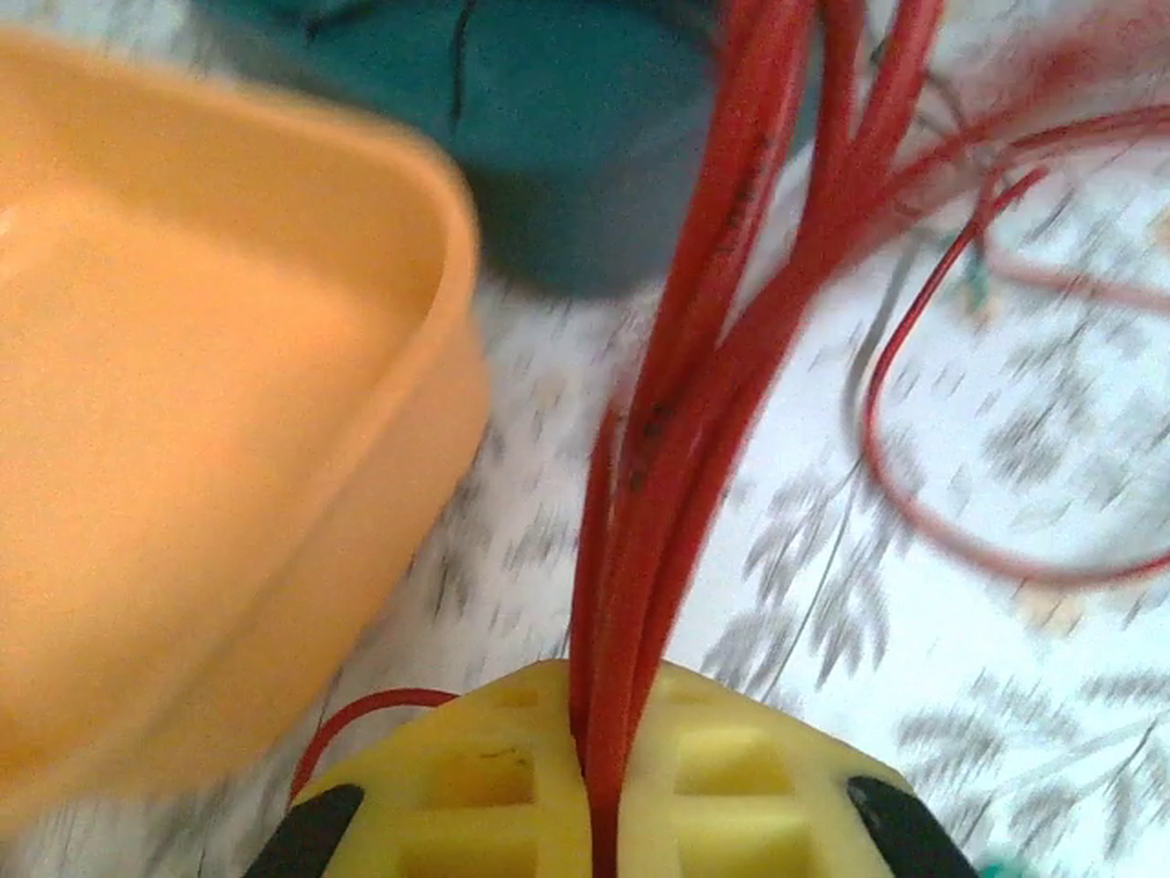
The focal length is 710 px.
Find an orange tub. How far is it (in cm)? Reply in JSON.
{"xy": [245, 385], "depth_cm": 21.5}
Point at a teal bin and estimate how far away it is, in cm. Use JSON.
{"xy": [571, 105], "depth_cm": 26.6}
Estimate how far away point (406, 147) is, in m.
0.164
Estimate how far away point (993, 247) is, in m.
0.212
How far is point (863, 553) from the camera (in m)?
0.172
